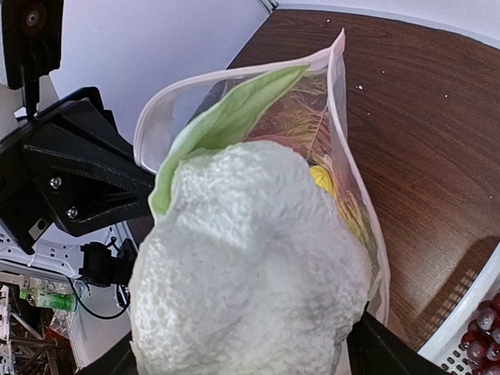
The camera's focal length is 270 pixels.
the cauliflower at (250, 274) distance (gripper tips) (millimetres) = 39
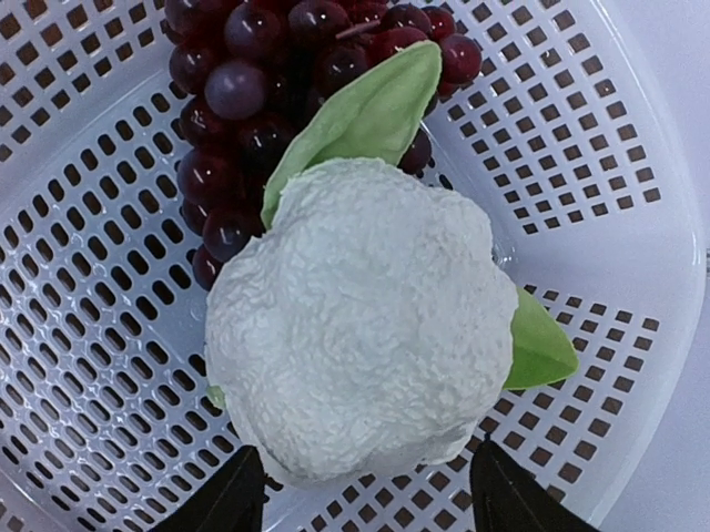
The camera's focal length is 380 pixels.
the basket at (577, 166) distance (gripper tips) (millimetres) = 147
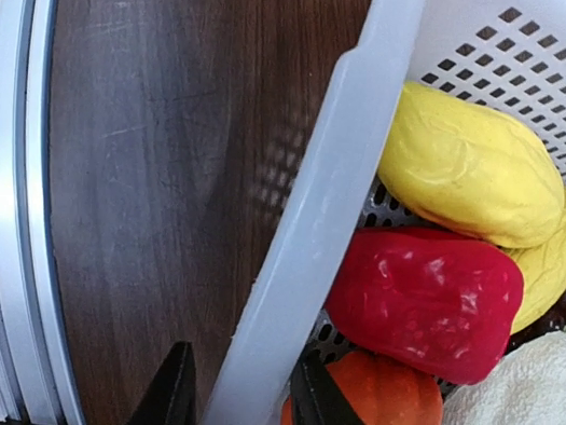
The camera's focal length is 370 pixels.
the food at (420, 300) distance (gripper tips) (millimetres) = 74
